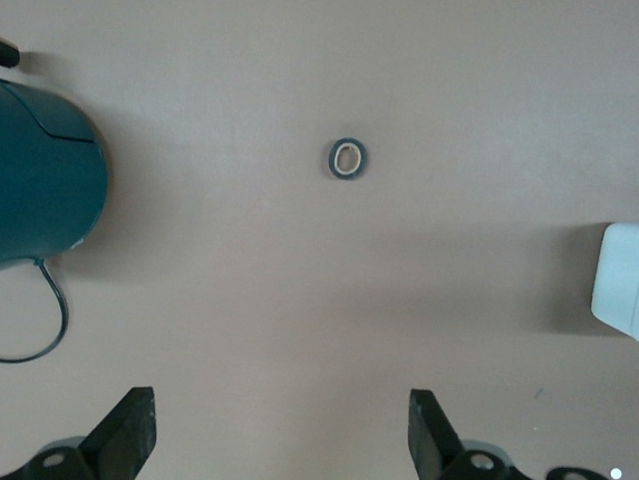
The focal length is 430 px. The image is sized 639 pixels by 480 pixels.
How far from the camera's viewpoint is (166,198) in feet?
1.975

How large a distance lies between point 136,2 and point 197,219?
29.2 centimetres

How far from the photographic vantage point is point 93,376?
638 mm

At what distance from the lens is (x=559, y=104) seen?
0.587 m

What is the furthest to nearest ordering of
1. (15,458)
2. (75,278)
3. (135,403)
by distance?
(15,458), (75,278), (135,403)

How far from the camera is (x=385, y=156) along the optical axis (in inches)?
23.47

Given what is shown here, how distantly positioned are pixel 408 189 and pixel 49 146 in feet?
1.459

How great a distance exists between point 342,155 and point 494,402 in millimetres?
433

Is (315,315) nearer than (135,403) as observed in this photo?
No

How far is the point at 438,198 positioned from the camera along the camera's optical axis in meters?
0.605

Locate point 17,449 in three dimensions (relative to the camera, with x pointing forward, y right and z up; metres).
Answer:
(0.655, -0.477, -0.330)

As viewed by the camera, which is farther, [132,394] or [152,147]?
[152,147]

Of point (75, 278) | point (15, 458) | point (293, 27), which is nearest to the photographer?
point (293, 27)

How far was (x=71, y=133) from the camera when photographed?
0.529m

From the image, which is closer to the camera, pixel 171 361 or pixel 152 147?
pixel 152 147

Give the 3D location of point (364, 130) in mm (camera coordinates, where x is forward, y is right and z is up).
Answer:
(591, 60, 148)

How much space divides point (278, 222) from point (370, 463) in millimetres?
401

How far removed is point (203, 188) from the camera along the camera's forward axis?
23.64 inches

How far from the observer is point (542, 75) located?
0.582 meters

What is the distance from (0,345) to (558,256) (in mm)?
829

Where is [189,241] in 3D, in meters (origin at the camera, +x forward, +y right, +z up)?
(0.611, -0.186, -0.003)

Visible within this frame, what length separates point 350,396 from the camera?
0.646 metres

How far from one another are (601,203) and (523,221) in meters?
0.109
